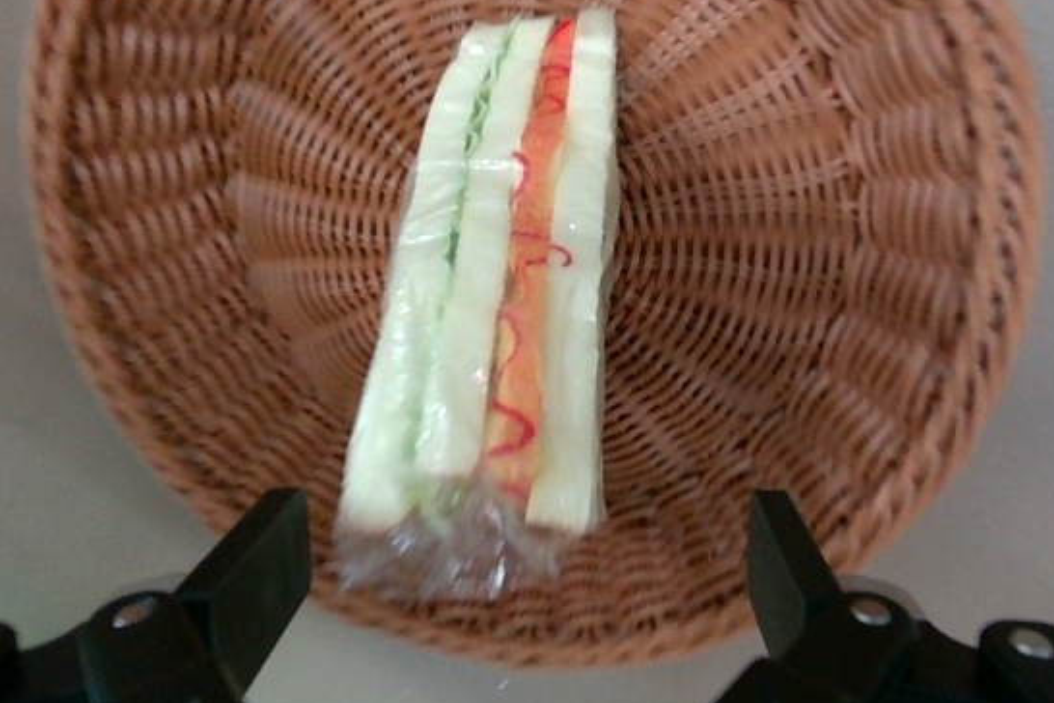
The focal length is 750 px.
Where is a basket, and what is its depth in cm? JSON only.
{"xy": [892, 174], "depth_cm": 22.0}
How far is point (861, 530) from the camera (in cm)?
21.8
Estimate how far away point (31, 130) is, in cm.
22.4
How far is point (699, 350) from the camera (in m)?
0.26
